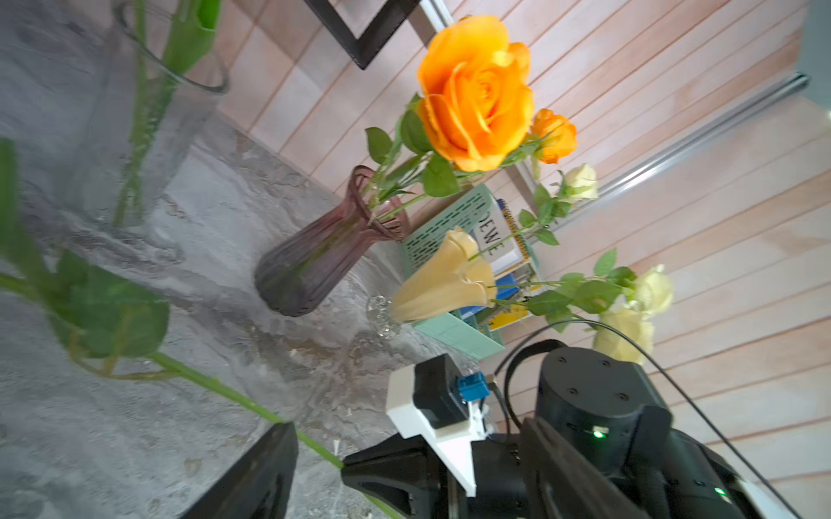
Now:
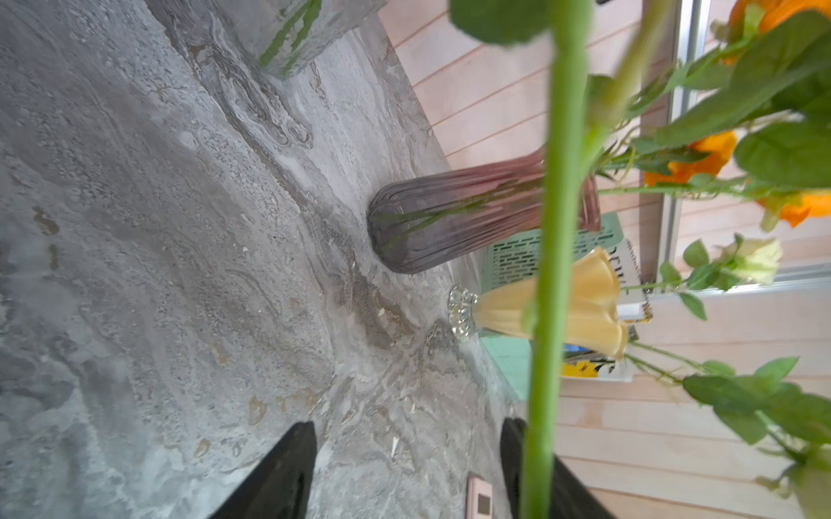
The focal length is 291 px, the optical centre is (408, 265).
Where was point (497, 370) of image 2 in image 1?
[444, 346]
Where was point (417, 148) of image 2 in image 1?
[296, 204]
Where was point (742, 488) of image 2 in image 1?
[647, 352]
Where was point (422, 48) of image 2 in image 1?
[272, 121]
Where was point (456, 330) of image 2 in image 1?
[382, 332]
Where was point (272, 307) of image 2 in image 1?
[184, 392]
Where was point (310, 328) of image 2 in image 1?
[224, 392]
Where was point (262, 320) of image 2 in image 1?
[178, 404]
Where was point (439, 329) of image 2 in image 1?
[362, 339]
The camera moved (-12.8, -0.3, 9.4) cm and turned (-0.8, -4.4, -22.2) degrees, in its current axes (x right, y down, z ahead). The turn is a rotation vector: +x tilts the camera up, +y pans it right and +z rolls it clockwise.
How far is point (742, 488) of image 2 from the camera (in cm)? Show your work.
Same point in image 1: (647, 352)
Lens distortion: small, but non-square pixels can throw off triangulation
Depth by eye ≈ 53.1 cm
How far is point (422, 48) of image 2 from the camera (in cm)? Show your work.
Same point in image 1: (272, 121)
Lens distortion: small, but non-square pixels can throw off triangulation
Depth by eye ≈ 49.0 cm
